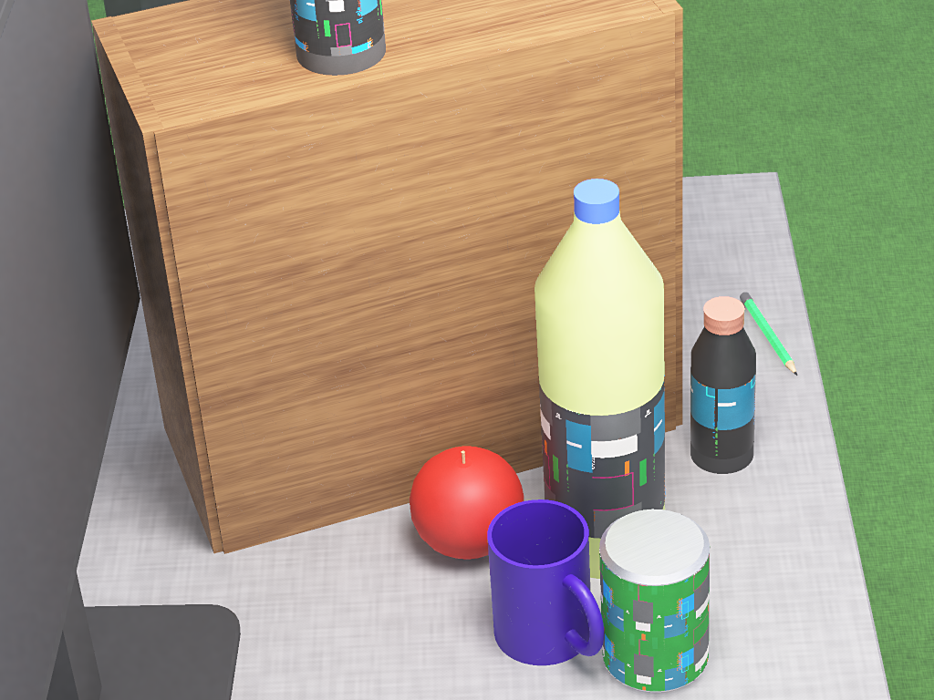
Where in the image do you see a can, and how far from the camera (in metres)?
[655, 600], 1.542 metres

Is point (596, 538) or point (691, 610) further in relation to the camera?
point (596, 538)

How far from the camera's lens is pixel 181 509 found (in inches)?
70.10

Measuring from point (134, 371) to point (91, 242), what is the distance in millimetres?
350

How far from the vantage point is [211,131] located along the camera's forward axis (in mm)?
1522

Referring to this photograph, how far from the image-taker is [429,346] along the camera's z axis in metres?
1.689

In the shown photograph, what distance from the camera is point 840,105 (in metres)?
3.541

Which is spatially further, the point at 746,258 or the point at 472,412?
the point at 746,258

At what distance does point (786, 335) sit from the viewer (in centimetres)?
190.7

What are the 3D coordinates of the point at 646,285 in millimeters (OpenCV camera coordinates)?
(120, -43, 1560)

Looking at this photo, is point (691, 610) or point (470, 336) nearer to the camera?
point (691, 610)

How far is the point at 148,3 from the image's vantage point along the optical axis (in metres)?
3.231

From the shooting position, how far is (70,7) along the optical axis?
153.7 cm

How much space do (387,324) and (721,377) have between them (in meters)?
0.255

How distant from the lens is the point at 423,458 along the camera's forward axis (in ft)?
5.739

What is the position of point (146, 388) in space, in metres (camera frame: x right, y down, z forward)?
(-0.262, 0.032, 1.900)

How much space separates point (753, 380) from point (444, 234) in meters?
0.273

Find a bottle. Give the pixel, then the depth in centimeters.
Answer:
(601, 368), 157.2 centimeters

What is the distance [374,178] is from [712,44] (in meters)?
2.197
